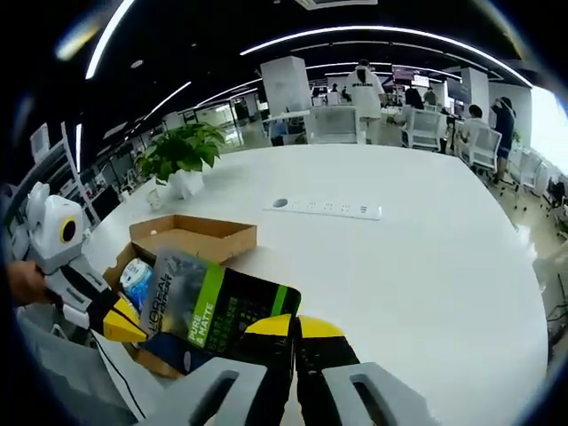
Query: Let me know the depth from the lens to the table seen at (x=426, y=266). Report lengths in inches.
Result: 10.1 inches.
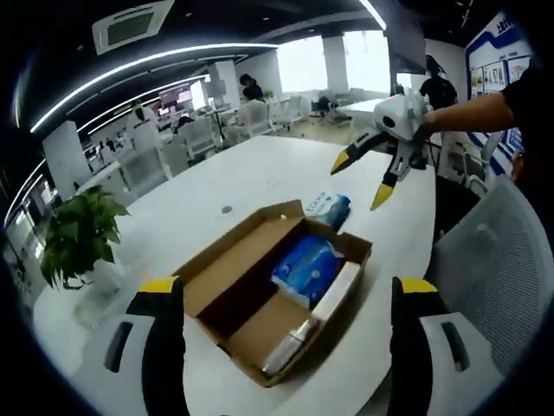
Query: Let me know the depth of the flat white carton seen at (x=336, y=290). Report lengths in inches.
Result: 10.3 inches.
